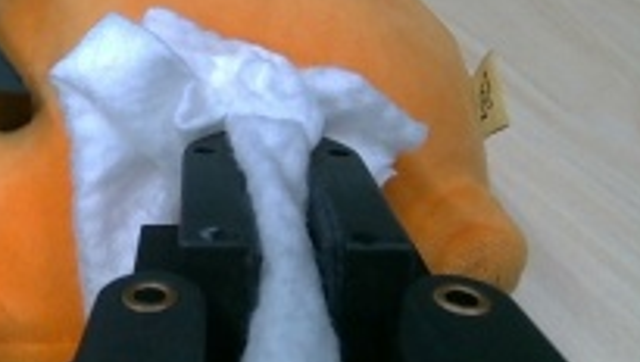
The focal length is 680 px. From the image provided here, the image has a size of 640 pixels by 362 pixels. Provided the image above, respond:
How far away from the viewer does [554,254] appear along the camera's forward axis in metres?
0.202

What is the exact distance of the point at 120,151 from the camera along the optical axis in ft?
0.321

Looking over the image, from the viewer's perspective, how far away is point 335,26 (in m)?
0.141

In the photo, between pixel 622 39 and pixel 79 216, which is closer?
pixel 79 216

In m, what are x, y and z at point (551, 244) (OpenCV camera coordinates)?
(0.062, 0.017, 0.204)

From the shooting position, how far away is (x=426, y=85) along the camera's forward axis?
147 mm

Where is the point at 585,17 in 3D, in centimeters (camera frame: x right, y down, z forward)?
(9.4, -6.0, 26.2)

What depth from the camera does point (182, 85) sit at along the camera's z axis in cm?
10.3

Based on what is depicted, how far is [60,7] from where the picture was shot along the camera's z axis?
0.133 metres

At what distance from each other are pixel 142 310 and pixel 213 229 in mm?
14

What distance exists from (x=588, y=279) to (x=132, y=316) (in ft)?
0.527

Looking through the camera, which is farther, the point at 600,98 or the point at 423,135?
the point at 600,98

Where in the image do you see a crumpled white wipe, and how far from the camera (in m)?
(223,98), 0.102 m

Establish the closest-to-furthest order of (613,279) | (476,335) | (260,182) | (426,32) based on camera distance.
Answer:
(476,335)
(260,182)
(426,32)
(613,279)

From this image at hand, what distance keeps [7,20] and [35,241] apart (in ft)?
0.166

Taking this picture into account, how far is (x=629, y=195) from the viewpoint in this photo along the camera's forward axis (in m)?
0.215

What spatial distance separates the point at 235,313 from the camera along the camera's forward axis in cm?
7.4

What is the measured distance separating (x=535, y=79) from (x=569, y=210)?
0.054 metres
